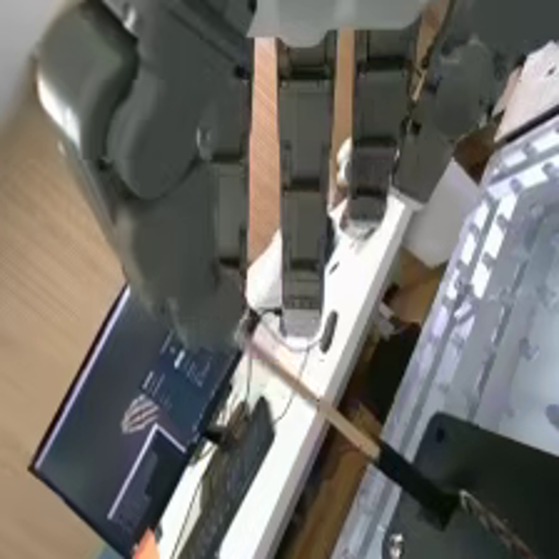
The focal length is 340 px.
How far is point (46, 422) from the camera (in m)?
2.314
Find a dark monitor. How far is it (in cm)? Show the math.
Location: (138, 408)
Opposite edges: (68, 392), (191, 457)
Span in pixels = sqrt((191 - 68)^2 + (457 - 392)^2) = 139 px
True span ≈ 33.2 cm
Depth = focal length * true span / span in pixels = 340 * 33.2 / 139 = 81.2 cm
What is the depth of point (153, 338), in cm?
86.2
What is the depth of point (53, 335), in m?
2.373
